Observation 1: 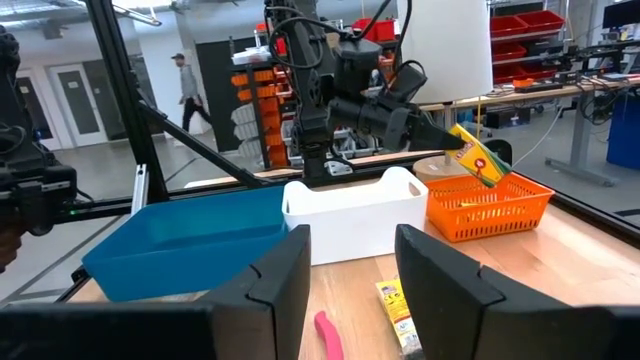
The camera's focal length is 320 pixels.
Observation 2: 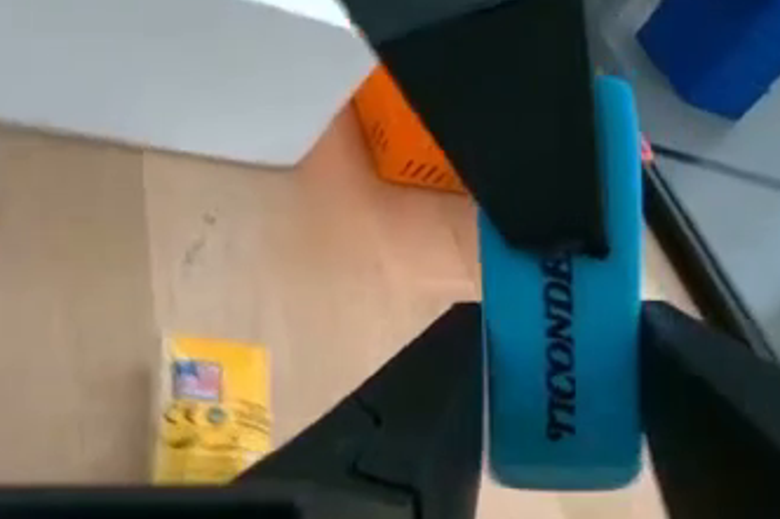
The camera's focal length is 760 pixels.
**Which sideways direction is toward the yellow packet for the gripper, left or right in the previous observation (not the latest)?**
right

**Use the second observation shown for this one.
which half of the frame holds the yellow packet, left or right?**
left

